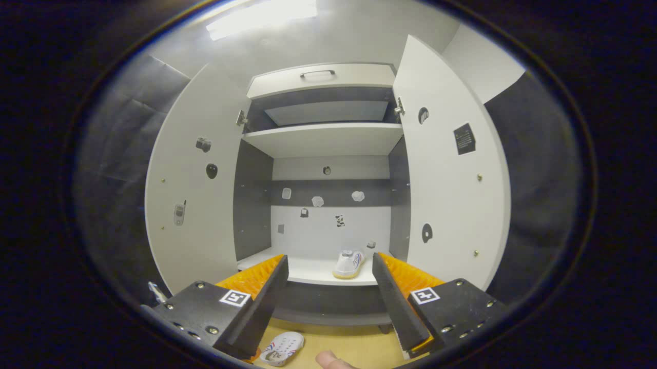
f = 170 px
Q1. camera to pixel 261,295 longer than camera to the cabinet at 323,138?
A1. Nope.

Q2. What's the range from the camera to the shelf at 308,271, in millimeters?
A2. 409mm.

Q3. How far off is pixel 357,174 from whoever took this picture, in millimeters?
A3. 650mm.

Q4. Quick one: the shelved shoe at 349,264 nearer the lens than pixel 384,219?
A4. Yep.

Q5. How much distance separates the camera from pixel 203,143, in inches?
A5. 10.7in.

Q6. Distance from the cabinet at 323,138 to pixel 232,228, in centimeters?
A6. 40.4cm.

